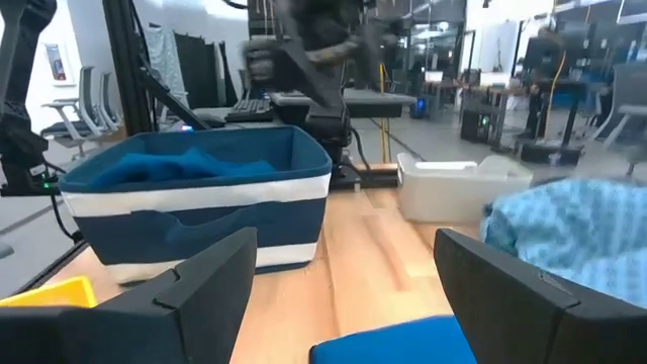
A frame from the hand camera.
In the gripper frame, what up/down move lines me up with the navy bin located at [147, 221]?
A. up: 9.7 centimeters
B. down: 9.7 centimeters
B
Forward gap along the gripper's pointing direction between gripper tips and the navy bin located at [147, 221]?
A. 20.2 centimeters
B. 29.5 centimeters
A
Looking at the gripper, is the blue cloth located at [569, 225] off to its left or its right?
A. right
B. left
A
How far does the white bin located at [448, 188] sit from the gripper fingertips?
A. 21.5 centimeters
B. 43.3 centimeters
B
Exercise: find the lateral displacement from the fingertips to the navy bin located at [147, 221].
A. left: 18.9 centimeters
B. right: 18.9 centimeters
A
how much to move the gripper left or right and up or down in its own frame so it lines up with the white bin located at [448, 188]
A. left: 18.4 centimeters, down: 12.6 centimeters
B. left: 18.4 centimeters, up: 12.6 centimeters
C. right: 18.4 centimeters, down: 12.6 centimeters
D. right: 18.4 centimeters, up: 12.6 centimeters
C
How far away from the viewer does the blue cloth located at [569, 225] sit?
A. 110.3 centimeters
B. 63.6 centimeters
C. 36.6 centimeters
C
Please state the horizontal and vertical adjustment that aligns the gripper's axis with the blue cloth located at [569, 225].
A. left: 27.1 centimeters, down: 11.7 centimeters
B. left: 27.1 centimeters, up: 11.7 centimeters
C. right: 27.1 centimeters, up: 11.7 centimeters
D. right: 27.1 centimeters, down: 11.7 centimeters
D
